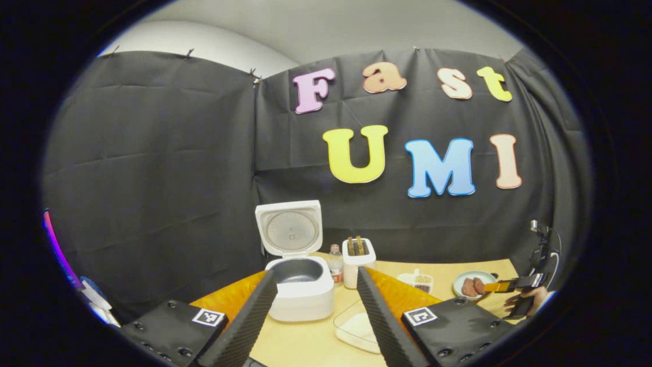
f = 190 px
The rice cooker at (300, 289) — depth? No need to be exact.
Looks like 49 centimetres.
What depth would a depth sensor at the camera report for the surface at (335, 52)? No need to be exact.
Somewhere near 254 centimetres.
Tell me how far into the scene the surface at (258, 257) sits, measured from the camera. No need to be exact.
I'd say 121 centimetres.
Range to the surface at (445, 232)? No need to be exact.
It's about 83 centimetres away.
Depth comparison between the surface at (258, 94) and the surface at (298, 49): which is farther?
That's the surface at (298, 49).
